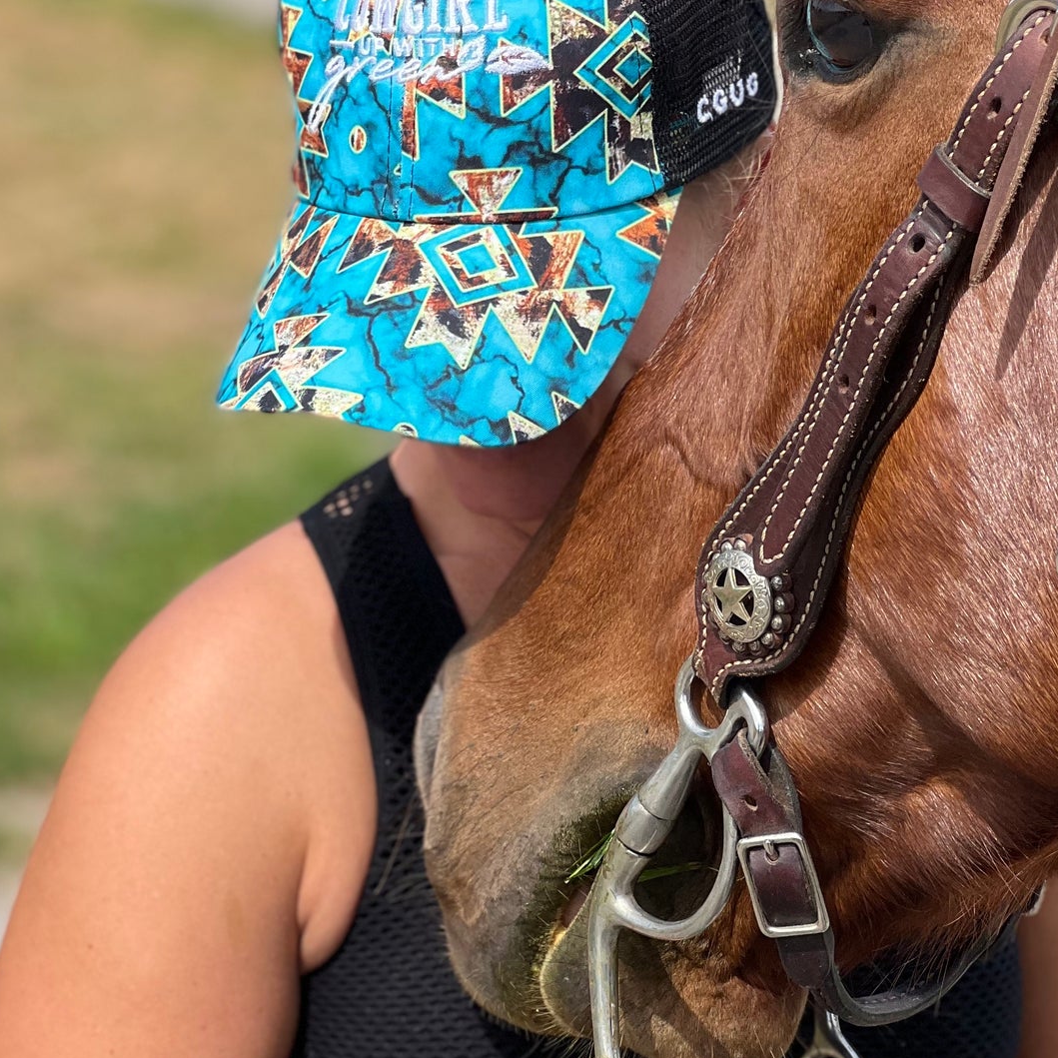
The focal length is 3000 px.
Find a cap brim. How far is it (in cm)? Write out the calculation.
Location: (445, 318)
Edge pixels: (237, 352), (648, 287)
Apparent span = √((648 - 237)² + (352 - 287)²) = 416 px
Real span ≈ 16.4 cm
Distance = focal length × real span / apparent span = 3000 × 16.4 / 416 = 118.3 cm
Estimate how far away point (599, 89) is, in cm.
118.7
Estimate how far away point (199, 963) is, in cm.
118.0
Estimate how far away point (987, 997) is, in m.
1.32
